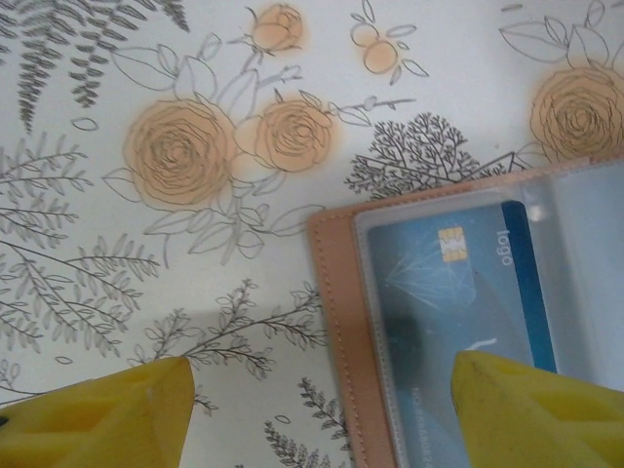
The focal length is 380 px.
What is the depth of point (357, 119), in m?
0.137
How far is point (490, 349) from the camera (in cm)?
12.7
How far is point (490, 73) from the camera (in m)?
0.138
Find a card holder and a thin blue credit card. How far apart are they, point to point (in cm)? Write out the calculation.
Card holder: pixel (575, 224), depth ~ 12.6 cm
Thin blue credit card: pixel (455, 273), depth ~ 12.8 cm
Offset across the image ~ 4.3 cm
Depth offset = 12.8 - 12.6 = 0.2 cm
Distance = sqrt(offset across the image**2 + depth offset**2) = sqrt(4.3**2 + 0.2**2) = 4.3 cm
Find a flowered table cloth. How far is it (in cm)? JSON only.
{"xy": [176, 132], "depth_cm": 13.6}
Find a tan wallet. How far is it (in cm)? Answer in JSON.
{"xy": [332, 231], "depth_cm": 13.4}
